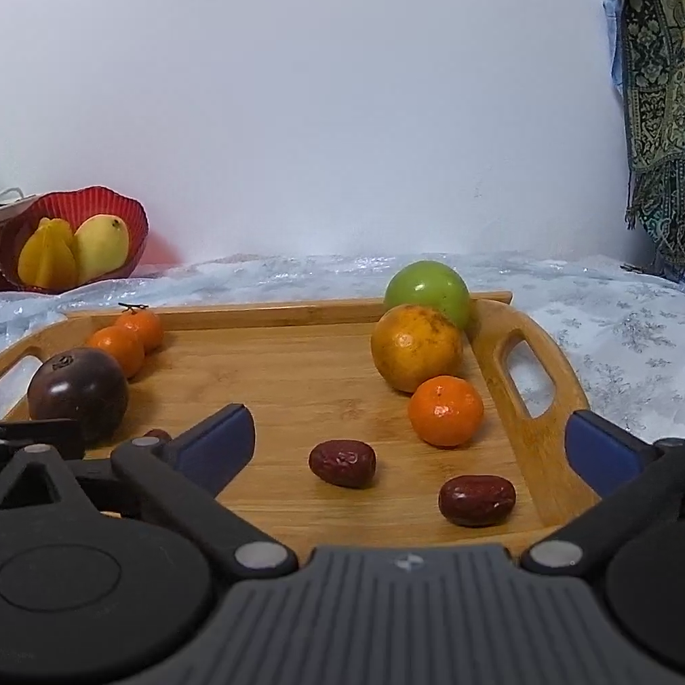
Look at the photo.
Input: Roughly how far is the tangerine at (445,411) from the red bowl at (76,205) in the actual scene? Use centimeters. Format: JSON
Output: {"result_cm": 65.4}
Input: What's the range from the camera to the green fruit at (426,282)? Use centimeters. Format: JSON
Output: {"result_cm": 32.2}
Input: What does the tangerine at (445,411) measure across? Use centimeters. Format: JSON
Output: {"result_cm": 3.6}
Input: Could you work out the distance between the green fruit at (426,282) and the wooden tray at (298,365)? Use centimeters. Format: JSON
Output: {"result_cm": 9.9}
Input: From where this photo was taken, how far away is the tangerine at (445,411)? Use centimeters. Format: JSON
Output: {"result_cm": 23.4}
